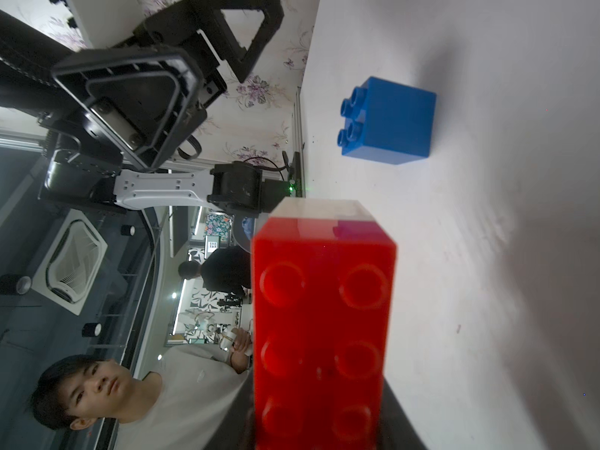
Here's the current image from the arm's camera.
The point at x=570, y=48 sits 6.7 centimeters from the camera.
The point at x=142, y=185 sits 45.1 centimeters from the camera.
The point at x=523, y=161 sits 7.8 centimeters from the camera.
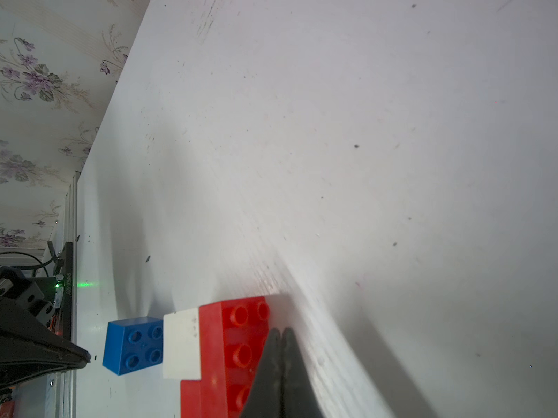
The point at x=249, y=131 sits 16.7 centimeters from the camera.
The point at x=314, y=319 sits 11.4 centimeters from the camera.
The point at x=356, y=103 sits 11.9 centimeters from the camera.
